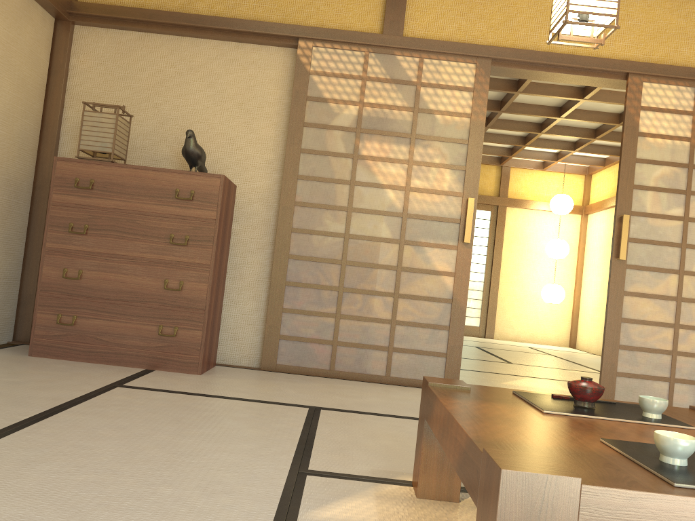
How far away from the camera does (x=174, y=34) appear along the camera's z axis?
420 centimetres

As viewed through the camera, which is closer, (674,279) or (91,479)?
(91,479)

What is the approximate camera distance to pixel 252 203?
13.6ft

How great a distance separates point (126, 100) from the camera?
419 centimetres

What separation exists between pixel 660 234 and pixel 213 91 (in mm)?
3199

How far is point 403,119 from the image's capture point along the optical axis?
161 inches

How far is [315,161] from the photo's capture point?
4.07 metres

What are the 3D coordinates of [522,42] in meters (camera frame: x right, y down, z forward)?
(1.22, -1.52, 4.21)

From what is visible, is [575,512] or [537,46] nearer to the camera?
[575,512]

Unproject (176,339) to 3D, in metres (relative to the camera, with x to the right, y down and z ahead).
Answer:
(-1.01, 0.46, 3.53)

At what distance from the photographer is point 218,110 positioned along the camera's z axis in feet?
13.7

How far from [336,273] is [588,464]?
300 cm

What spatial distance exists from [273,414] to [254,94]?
2.38m

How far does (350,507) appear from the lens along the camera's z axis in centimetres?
169

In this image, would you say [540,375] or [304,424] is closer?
[304,424]

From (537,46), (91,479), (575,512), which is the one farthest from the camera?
(537,46)

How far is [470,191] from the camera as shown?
13.3 feet

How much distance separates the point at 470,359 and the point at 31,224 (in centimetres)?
415

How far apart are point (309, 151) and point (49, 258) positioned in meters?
1.75

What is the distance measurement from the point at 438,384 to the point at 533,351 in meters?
6.75

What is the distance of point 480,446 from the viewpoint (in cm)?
114

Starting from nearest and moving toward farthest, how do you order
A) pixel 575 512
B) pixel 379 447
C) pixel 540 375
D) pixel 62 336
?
1. pixel 575 512
2. pixel 379 447
3. pixel 62 336
4. pixel 540 375

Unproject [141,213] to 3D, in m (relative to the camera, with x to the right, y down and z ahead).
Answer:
(-1.22, -0.28, 3.57)
